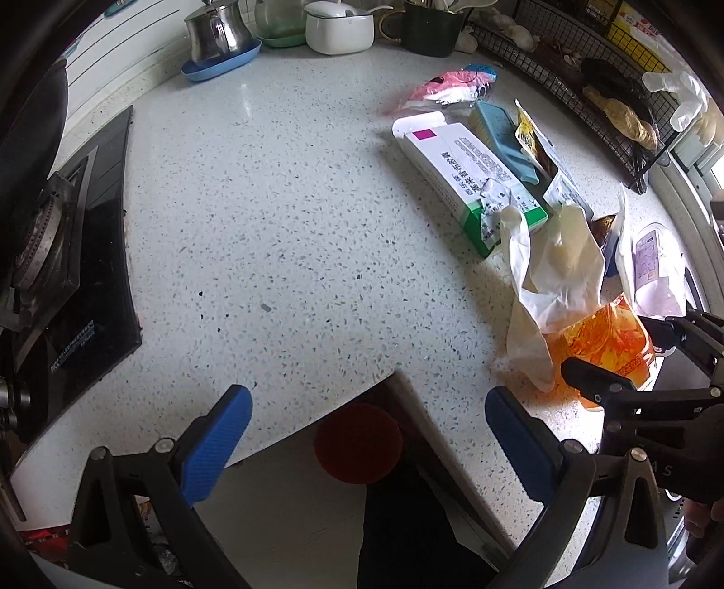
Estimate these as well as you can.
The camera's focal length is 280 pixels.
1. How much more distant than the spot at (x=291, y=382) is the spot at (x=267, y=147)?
The depth offset of the spot at (x=267, y=147) relative to the spot at (x=291, y=382) is 5.0 cm.
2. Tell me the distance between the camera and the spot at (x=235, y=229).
The picture puts the spot at (x=235, y=229) at a depth of 16.7 cm.
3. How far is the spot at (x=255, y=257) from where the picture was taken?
The depth of the spot at (x=255, y=257) is 16.2 cm.
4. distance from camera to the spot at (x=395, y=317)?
Measured from the camera, the spot at (x=395, y=317) is 15.6 cm away.
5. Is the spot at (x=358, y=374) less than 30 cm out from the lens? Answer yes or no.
Yes.
